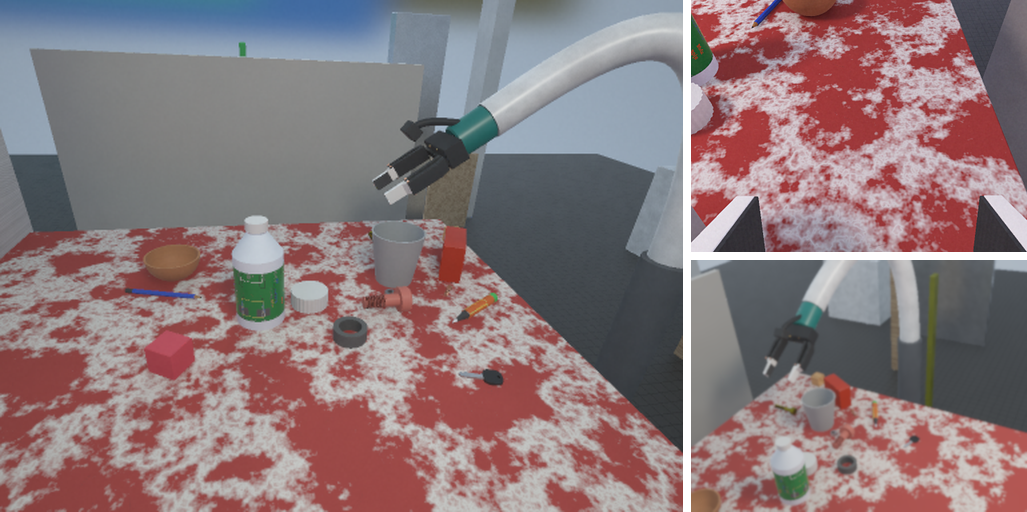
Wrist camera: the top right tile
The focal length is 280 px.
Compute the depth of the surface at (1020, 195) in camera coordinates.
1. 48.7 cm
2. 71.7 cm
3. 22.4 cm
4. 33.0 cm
3
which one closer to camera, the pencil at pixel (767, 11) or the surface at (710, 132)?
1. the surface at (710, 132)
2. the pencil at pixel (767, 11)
1
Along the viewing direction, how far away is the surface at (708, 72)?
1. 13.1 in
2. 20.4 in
1
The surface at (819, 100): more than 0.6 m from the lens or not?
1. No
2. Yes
1
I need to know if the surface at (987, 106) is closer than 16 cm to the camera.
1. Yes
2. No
2
